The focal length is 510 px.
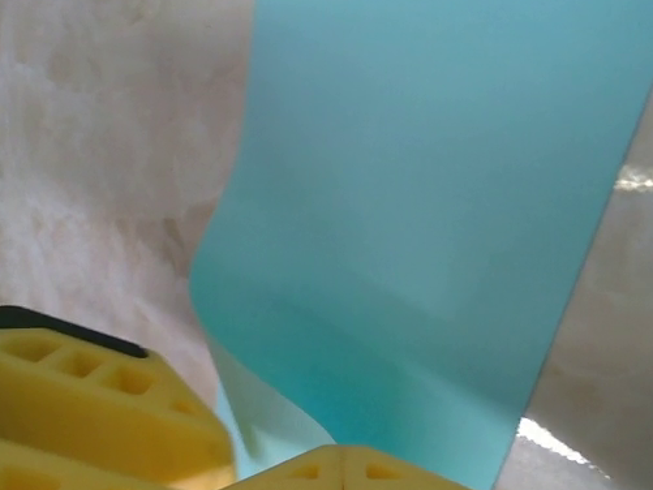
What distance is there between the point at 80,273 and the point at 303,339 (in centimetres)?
14.6

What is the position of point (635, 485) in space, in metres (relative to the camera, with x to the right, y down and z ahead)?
(0.054, 0.042, 0.085)

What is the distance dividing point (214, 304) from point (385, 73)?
92 millimetres

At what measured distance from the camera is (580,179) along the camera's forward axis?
3.37 inches

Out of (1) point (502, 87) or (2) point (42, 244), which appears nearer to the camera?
(1) point (502, 87)

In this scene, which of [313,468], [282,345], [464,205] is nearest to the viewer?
[313,468]

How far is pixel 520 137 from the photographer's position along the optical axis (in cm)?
9.2

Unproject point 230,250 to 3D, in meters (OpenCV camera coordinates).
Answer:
(-0.029, 0.002, 0.156)

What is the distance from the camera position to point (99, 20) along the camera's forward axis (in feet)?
0.619

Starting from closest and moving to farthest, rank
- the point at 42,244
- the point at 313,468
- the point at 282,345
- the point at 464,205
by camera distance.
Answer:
the point at 313,468
the point at 464,205
the point at 282,345
the point at 42,244

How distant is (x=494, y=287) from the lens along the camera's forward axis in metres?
0.099

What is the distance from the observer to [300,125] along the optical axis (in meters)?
0.128

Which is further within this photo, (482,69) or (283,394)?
(283,394)

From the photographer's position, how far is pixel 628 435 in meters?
0.085

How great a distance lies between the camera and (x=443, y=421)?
0.111m

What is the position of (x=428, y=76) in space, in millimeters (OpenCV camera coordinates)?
(20, -33, 103)

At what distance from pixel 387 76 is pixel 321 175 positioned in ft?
0.094

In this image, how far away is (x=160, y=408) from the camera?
10.6 centimetres

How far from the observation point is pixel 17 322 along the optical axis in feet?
0.404

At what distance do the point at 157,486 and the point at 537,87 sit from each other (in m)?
0.095

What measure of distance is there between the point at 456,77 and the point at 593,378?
0.061m

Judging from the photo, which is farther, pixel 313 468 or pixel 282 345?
pixel 282 345

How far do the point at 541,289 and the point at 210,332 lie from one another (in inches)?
4.40
